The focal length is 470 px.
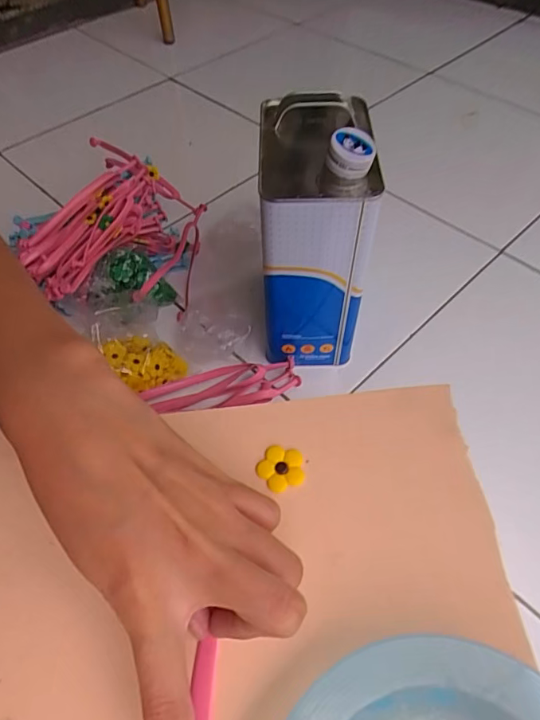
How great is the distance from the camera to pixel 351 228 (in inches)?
15.51

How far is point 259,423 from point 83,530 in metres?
0.109

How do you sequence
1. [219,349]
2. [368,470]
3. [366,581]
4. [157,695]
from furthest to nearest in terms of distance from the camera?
1. [219,349]
2. [368,470]
3. [366,581]
4. [157,695]

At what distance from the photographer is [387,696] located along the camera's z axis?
0.175m

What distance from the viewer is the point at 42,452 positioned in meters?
0.177

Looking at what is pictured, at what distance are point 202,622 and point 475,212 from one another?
3.921 feet

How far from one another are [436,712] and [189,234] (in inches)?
22.91

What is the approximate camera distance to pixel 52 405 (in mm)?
175

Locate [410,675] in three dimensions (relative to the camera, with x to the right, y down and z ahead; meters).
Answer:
(0.053, 0.119, 0.176)

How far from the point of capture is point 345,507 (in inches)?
9.03

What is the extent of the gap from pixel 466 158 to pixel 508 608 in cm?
102.2

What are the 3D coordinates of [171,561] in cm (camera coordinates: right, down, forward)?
(-3.6, 7.3, 17.0)

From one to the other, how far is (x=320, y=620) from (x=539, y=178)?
1.189 metres

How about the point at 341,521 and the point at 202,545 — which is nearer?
the point at 202,545

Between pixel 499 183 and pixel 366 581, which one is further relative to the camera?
pixel 499 183

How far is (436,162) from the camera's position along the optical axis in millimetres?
995

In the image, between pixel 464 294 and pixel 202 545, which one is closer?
pixel 202 545

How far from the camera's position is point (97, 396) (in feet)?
0.611

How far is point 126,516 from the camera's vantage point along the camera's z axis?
172 mm

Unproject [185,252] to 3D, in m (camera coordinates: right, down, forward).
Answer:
(-0.118, -0.150, 0.652)

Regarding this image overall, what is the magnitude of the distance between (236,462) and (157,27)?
3.943 ft

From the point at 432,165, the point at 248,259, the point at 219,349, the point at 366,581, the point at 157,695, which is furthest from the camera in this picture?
the point at 432,165

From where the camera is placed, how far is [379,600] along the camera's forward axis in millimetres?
208
